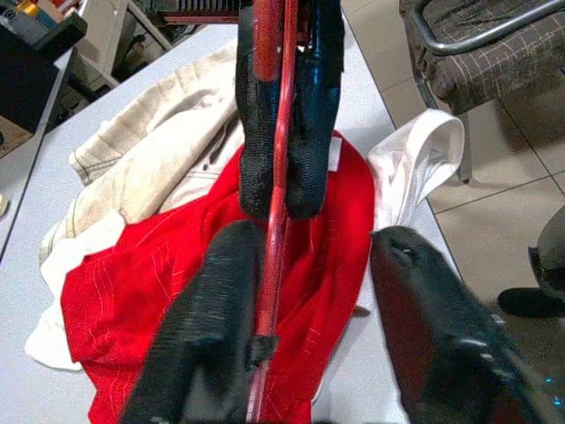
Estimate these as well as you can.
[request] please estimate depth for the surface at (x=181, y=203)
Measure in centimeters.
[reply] 41.5cm.
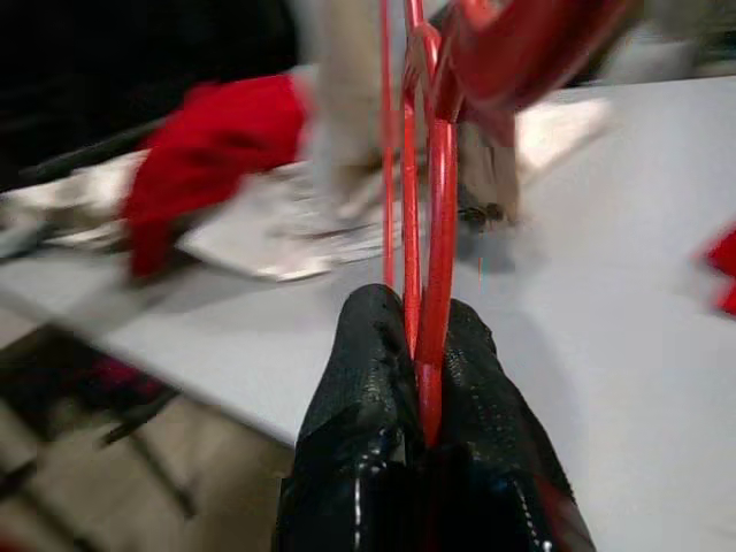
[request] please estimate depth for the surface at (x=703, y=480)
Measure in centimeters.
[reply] 16.7cm.
